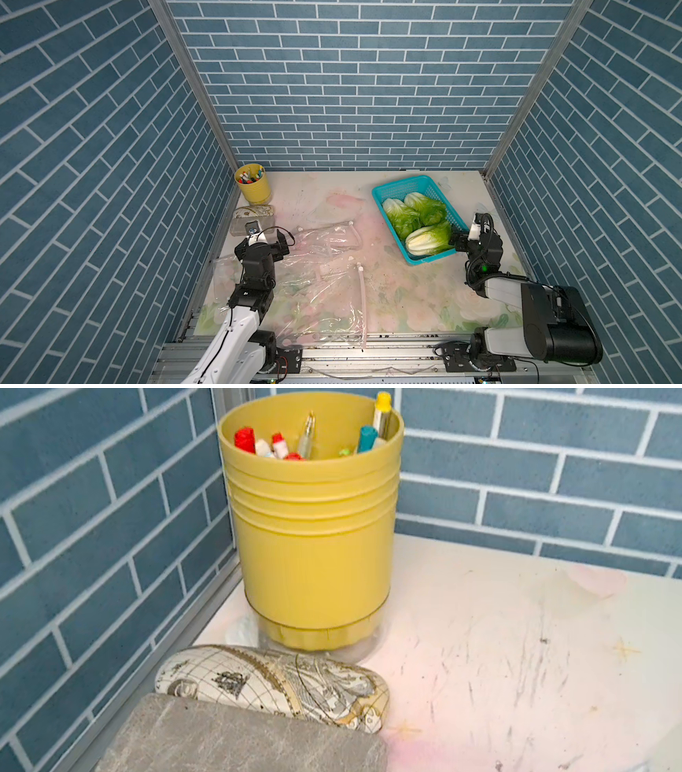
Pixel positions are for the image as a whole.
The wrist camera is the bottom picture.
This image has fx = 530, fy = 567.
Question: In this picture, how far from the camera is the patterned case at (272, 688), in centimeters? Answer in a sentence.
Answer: Seen from the camera, the patterned case at (272, 688) lies at a depth of 34.0 centimeters.

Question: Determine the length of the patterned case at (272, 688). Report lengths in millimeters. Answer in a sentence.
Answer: The estimated length of the patterned case at (272, 688) is 153 millimeters.

